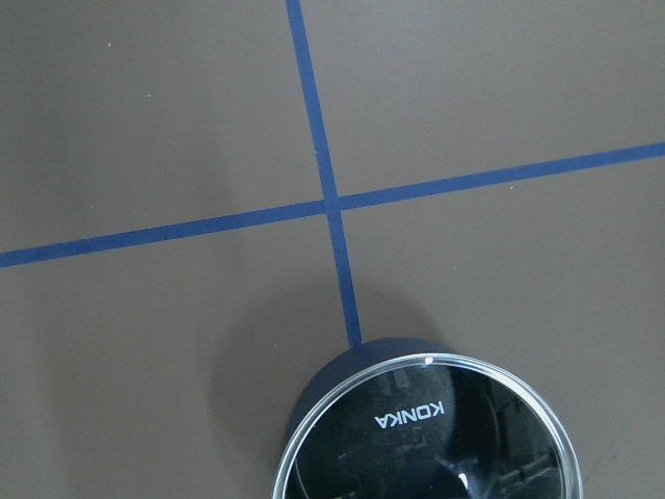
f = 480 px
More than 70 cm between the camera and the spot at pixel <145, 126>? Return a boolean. False
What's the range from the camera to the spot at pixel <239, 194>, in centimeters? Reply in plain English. The estimated depth of the spot at pixel <239, 194> from the camera is 34.1 cm.
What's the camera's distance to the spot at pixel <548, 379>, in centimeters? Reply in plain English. The estimated depth of the spot at pixel <548, 379> from the camera is 36.1 cm.
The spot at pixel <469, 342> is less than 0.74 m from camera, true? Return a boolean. True
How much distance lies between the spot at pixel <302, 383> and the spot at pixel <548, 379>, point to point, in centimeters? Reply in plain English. As the crow flies, the spot at pixel <302, 383> to the spot at pixel <548, 379> is 18.3 cm.
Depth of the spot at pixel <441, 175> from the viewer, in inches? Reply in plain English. Looking through the camera, the spot at pixel <441, 175> is about 13.8 in away.
